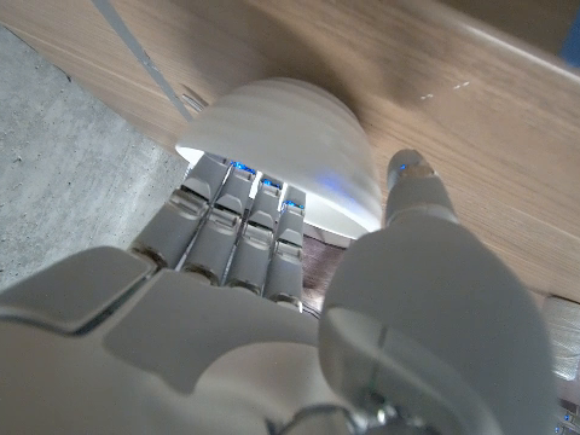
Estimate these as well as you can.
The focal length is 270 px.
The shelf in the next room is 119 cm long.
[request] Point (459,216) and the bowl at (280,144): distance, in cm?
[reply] 23.3 cm.
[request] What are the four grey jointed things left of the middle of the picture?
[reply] They are the fingers of your robotic hand.
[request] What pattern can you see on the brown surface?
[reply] It has a streaky wood-grain pattern.
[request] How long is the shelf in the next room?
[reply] The shelf in the next room is 119 cm long.
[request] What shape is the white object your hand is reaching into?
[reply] It is rounded, like a dome or half a sphere.
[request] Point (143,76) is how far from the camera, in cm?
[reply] 27.3 cm.
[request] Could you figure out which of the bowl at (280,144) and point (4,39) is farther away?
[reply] Point (4,39).
